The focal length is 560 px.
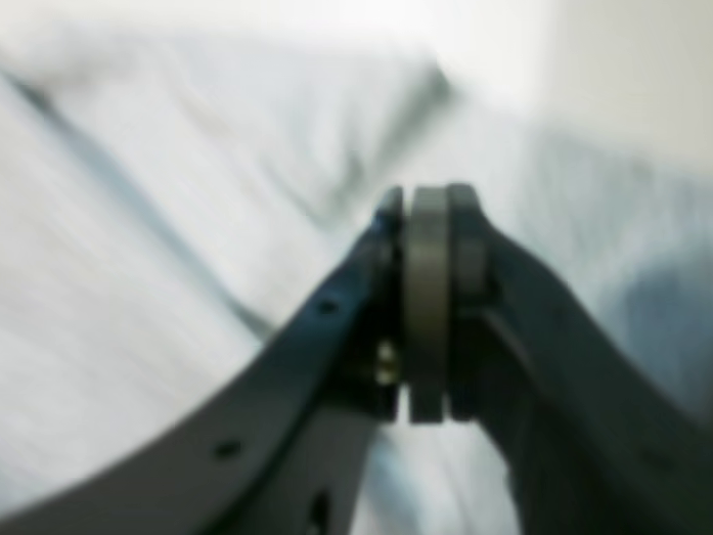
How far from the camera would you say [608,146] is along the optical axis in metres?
0.186

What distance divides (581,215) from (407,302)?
11.4cm

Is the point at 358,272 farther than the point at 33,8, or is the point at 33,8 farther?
the point at 33,8

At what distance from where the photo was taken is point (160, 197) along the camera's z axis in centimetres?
22.1

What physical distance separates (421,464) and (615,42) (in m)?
0.167

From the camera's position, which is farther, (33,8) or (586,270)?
(33,8)

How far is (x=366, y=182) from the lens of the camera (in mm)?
202

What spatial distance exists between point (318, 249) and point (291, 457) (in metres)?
0.138

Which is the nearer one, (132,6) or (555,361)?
(555,361)

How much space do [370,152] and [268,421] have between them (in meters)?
0.152

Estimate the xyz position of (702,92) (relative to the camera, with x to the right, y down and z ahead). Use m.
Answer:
(0.124, -0.063, 0.184)

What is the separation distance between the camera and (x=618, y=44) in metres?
0.198

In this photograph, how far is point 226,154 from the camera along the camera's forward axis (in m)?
0.216

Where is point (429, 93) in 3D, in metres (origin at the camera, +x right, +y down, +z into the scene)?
(0.027, -0.065, 0.206)

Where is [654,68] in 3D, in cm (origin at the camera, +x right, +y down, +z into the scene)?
(10.9, -7.4, 19.2)

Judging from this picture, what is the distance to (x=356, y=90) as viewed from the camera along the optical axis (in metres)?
0.211

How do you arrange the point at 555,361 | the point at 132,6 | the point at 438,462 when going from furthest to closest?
the point at 132,6, the point at 438,462, the point at 555,361

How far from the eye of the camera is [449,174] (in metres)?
0.196

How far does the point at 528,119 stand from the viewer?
0.642 ft

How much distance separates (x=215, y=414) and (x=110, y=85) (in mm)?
212

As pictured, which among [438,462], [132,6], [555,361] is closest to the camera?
[555,361]

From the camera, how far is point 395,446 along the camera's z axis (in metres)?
0.178

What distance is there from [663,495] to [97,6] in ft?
0.940
